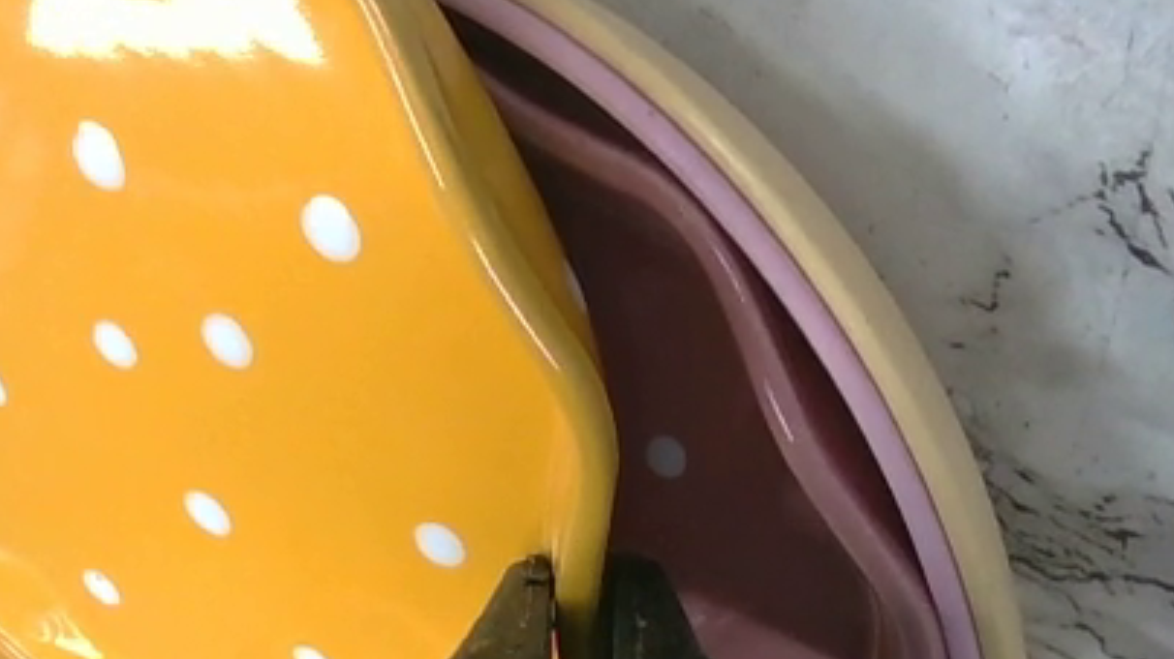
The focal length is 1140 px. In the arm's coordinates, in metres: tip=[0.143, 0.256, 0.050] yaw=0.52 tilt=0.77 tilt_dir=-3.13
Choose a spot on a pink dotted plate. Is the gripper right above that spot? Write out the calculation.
Pink dotted plate: at (725, 518)
Going straight down, the gripper lands at: (660, 544)
Error right in the image ≈ 0.009 m
Error up in the image ≈ 0.008 m
Image right, in the arm's axes = (cos(yaw), sin(yaw)) = (cos(0.52), sin(0.52)) = (0.868, 0.497)
Image up, in the arm's axes = (-sin(yaw), cos(yaw)) = (-0.497, 0.868)
Move = error right · image right + error up · image up = 0.009 · (0.868, 0.497) + 0.008 · (-0.497, 0.868) = (0.004, 0.011) m
Target = tip + move = (0.143, 0.256) + (0.004, 0.011) = (0.147, 0.267) m
Length of the move = √(0.004² + 0.011²) = 0.012 m
Lined up (within 0.02 m)? 0.012 < 0.02, so yes
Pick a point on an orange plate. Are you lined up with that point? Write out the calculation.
Orange plate: at (85, 256)
Going straight down, the gripper lands at: (660, 544)
Error right in the image ≈ -0.074 m
Error up in the image ≈ 0.036 m
Image right, in the arm's axes = (cos(yaw), sin(yaw)) = (cos(0.52), sin(0.52)) = (0.868, 0.497)
Image up, in the arm's axes = (-sin(yaw), cos(yaw)) = (-0.497, 0.868)
Move = error right · image right + error up · image up = -0.074 · (0.868, 0.497) + 0.036 · (-0.497, 0.868) = (-0.082, -0.006) m
Target = tip + move = (0.143, 0.256) + (-0.082, -0.006) = (0.061, 0.250) m
Length of the move = √((-0.082)² + (-0.006)²) = 0.082 m
Lined up (within 0.02 m)? 0.082 ≥ 0.02, so no
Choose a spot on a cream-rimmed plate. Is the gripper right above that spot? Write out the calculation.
Cream-rimmed plate: at (884, 416)
Going straight down, the gripper lands at: (660, 544)
Error right in the image ≈ 0.035 m
Error up in the image ≈ 0.035 m
Image right, in the arm's axes = (cos(yaw), sin(yaw)) = (cos(0.52), sin(0.52)) = (0.868, 0.497)
Image up, in the arm's axes = (-sin(yaw), cos(yaw)) = (-0.497, 0.868)
Move = error right · image right + error up · image up = 0.035 · (0.868, 0.497) + 0.035 · (-0.497, 0.868) = (0.013, 0.048) m
Target = tip + move = (0.143, 0.256) + (0.013, 0.048) = (0.156, 0.304) m
Length of the move = √(0.013² + 0.048²) = 0.050 m
Lined up (within 0.02 m)? 0.050 ≥ 0.02, so no
